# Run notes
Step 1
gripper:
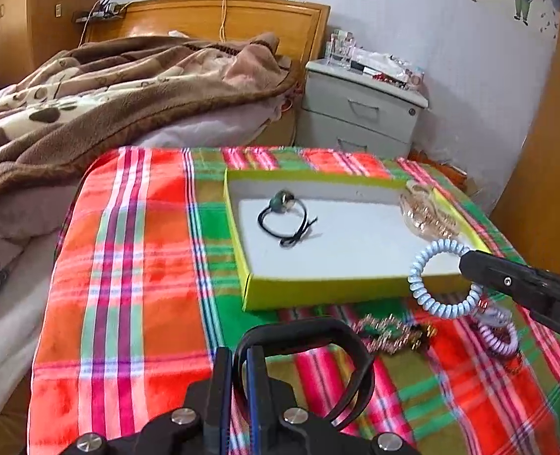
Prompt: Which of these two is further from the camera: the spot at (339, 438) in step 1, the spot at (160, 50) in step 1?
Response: The spot at (160, 50) in step 1

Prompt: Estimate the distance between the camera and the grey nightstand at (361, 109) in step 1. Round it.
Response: About 36 inches

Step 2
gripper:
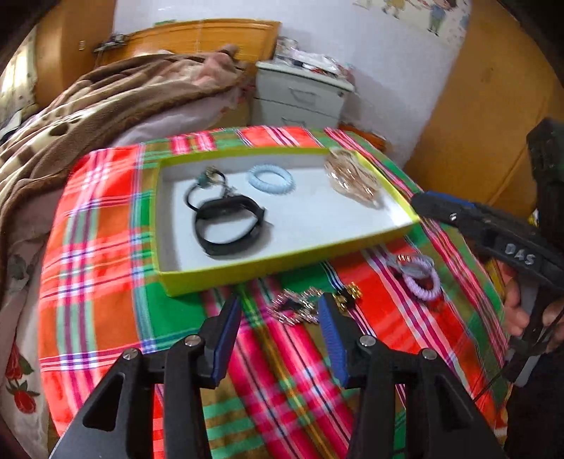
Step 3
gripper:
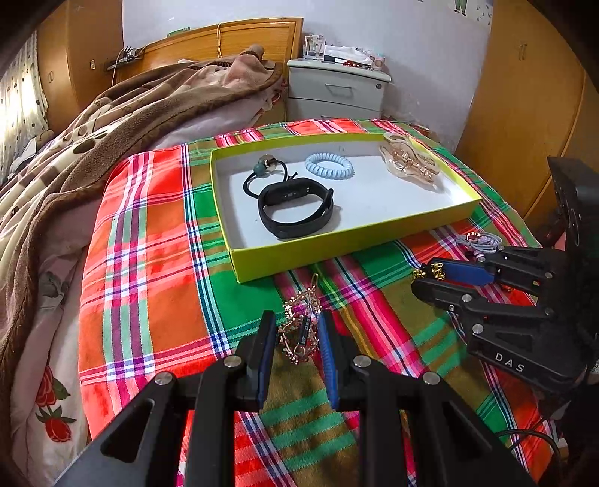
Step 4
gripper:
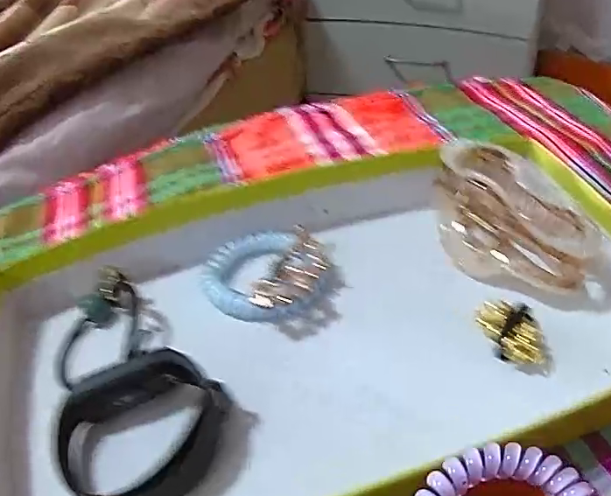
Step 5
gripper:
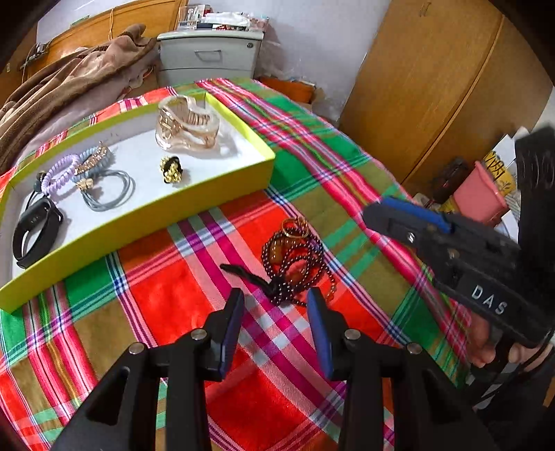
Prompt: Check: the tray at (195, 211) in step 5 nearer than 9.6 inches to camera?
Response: Yes

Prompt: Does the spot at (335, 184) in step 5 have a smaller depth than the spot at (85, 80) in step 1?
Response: Yes

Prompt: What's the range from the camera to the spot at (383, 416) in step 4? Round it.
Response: About 7 inches

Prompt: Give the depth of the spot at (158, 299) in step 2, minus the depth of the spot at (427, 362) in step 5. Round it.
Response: 3 inches

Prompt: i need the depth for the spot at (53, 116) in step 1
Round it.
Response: About 22 inches

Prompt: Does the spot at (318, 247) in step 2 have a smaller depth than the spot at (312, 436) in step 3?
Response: No

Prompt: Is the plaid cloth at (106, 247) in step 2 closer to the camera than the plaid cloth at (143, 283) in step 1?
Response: Yes

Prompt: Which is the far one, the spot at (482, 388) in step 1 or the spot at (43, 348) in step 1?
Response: The spot at (482, 388) in step 1

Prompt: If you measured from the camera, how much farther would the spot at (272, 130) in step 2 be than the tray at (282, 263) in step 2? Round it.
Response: About 7 inches

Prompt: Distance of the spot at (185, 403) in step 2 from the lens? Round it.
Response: About 2 inches

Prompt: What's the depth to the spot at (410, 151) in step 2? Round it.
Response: About 47 inches

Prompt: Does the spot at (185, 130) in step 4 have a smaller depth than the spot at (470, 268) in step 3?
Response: No

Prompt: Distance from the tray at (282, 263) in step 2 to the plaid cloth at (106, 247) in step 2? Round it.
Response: About 6 inches

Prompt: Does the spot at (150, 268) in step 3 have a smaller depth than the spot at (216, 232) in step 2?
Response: Yes

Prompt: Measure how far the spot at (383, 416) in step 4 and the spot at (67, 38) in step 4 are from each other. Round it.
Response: About 23 inches

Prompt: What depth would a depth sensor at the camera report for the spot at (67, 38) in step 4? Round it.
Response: About 22 inches

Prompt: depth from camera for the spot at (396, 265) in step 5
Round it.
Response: About 7 inches

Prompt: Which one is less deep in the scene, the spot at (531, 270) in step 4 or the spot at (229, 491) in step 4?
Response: The spot at (229, 491) in step 4

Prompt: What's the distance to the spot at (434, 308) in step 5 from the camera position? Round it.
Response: About 6 inches

